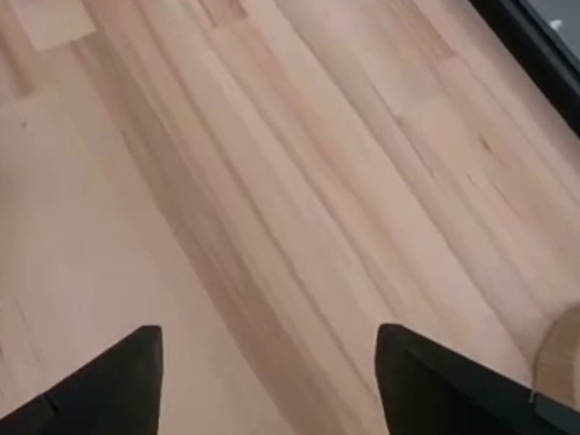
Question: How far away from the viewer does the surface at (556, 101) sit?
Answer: 410 mm

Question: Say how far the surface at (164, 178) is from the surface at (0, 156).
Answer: 97 mm

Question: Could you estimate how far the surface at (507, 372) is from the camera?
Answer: 331 mm

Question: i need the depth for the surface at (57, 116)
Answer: 324 mm

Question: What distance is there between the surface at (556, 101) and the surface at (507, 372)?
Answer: 196 mm

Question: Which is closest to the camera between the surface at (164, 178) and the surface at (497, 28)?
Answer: the surface at (164, 178)

